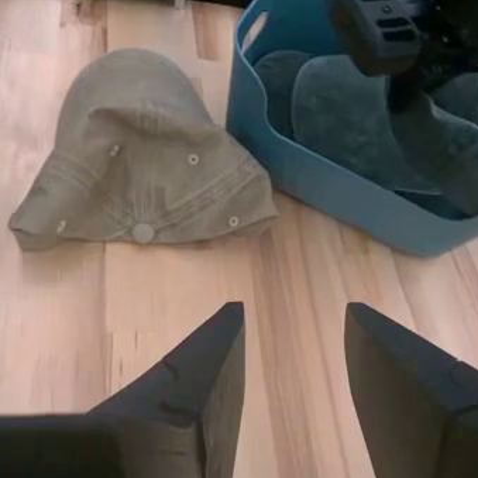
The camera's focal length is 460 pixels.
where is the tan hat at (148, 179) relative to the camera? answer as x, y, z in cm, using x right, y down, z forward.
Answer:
(-8.1, -4.9, 34.7)
